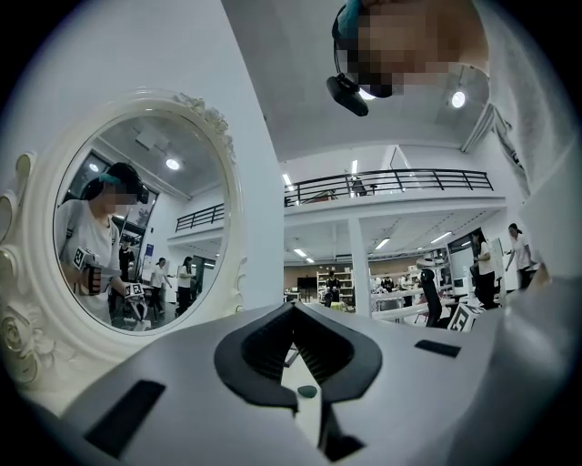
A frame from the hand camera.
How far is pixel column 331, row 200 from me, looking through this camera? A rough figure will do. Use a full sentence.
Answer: The camera sees pixel column 331, row 200 at a depth of 3.0 m.
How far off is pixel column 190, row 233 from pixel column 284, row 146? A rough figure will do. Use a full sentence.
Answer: Between pixel column 284, row 146 and pixel column 190, row 233, the distance is 3.9 m.
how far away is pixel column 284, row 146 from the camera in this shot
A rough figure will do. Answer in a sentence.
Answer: The camera's distance to pixel column 284, row 146 comes out to 3.8 m.
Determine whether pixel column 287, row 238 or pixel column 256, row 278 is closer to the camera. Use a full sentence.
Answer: Of pixel column 287, row 238 and pixel column 256, row 278, the shallower in depth is pixel column 256, row 278.
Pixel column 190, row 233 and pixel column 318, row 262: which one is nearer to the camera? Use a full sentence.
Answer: Comparing pixel column 190, row 233 and pixel column 318, row 262, the smaller distance from the camera belongs to pixel column 190, row 233.
